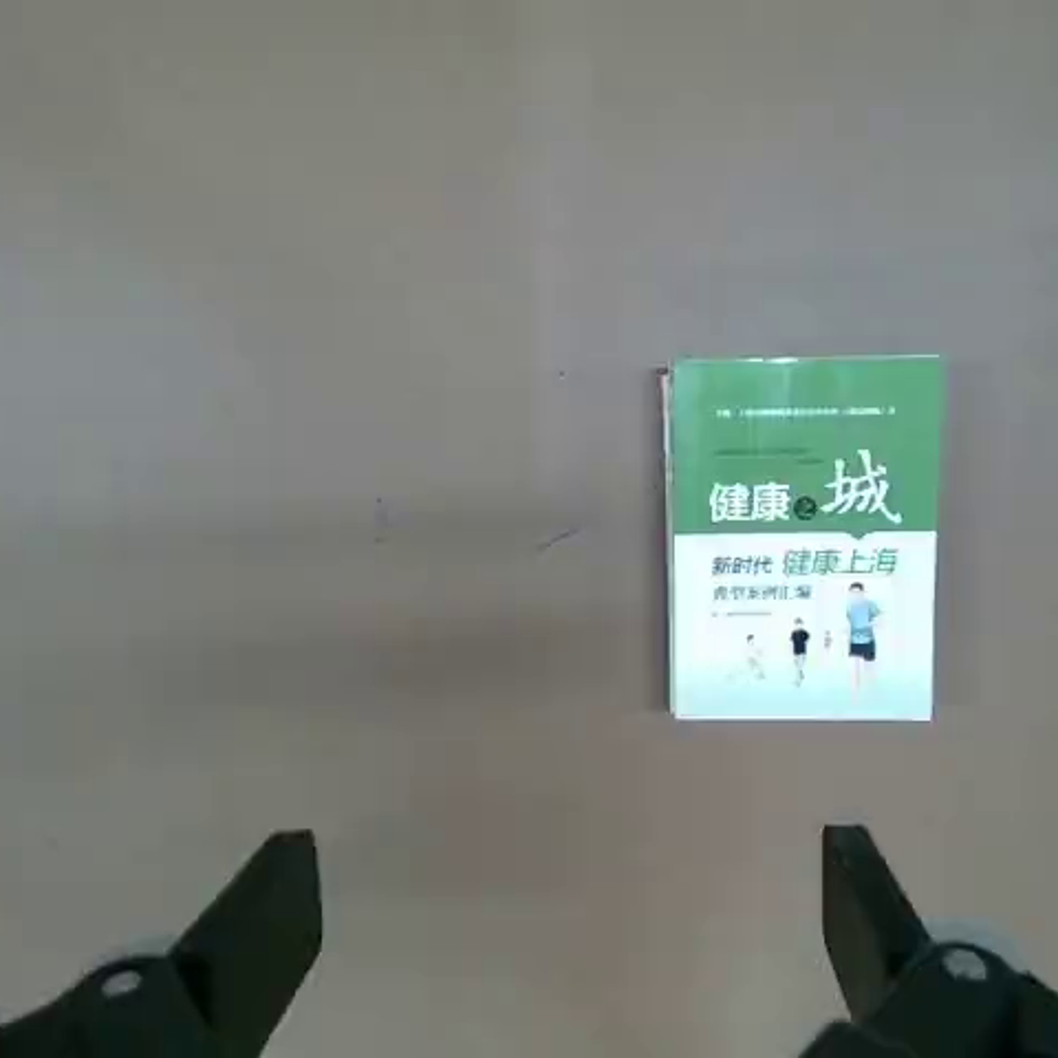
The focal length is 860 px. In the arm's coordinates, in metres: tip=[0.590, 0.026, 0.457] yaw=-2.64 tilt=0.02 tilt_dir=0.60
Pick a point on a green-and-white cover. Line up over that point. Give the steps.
Green-and-white cover: at (801, 461)
Where the gripper would land: (624, 535)
Gap right in the image ≈ 0.115 m
Gap up in the image ≈ 0.052 m
Image right, in the arm's axes = (cos(yaw), sin(yaw)) = (cos(-2.64), sin(-2.64)) = (-0.877, -0.481)
Image up, in the arm's axes = (-sin(yaw), cos(yaw)) = (0.481, -0.877)
Move = gap right × image right + gap up × image up = 0.115 × (-0.877, -0.481) + 0.052 × (0.481, -0.877) = (-0.076, -0.101) m
Target = tip + move = (0.590, 0.026) + (-0.076, -0.101) = (0.514, -0.075) m
Length of the move = √((-0.076)² + (-0.101)²) = 0.126 m
Already lined up (within 0.02 m)? 0.126 ≥ 0.02, so no
